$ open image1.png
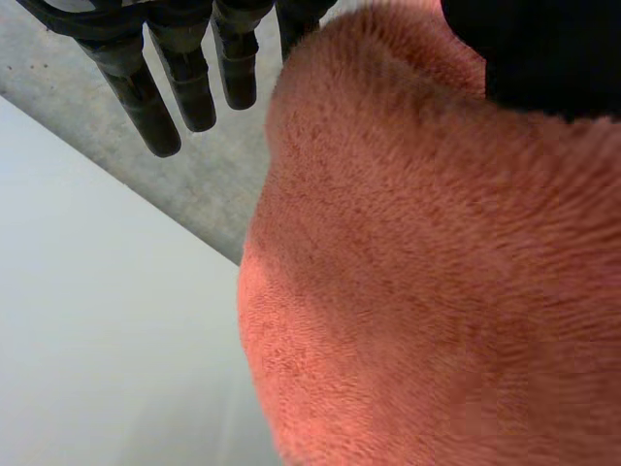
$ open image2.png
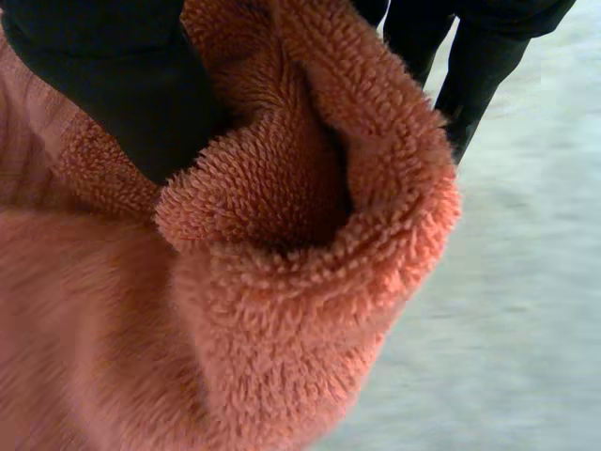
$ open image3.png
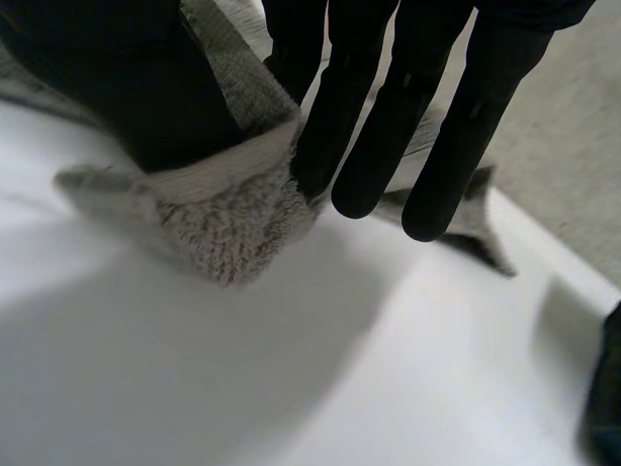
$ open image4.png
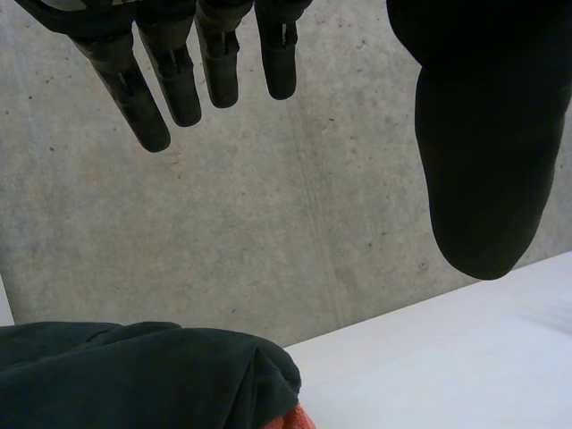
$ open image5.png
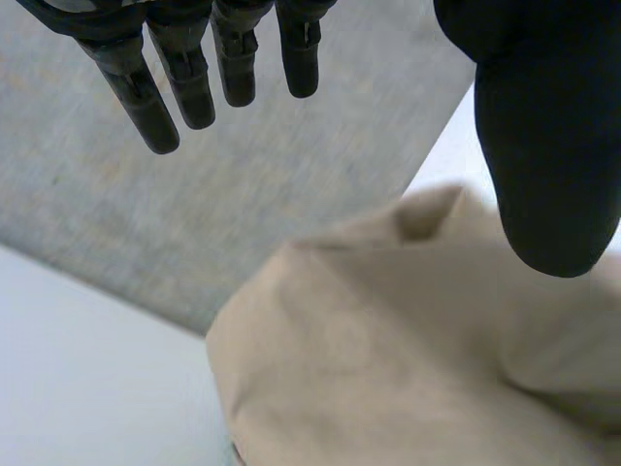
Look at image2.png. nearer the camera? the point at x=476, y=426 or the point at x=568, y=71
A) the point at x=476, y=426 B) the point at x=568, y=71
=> A
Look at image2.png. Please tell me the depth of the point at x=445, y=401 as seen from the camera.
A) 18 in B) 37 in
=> A
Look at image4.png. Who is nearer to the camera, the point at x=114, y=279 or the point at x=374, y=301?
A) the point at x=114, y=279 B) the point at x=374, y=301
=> A
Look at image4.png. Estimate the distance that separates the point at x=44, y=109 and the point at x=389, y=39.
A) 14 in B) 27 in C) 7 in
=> B
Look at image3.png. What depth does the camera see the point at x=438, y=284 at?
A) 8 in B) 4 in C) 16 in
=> A
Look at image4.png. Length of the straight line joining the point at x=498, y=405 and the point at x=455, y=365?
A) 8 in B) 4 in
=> B
